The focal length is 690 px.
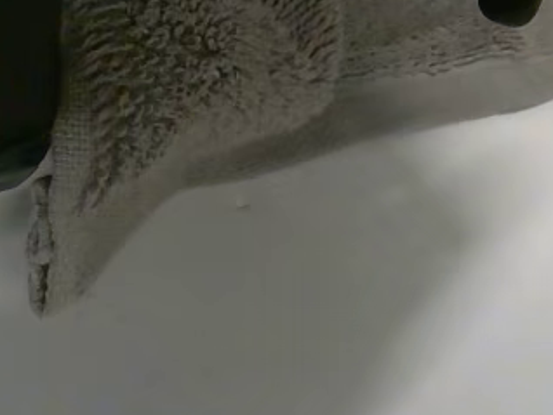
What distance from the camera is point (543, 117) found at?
25.9 cm

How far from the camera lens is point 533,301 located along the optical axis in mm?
198

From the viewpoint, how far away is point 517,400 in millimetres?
177

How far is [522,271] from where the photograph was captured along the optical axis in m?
0.20

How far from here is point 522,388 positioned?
0.18 metres

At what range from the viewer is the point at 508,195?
22.1 centimetres

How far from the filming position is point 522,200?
0.22 m
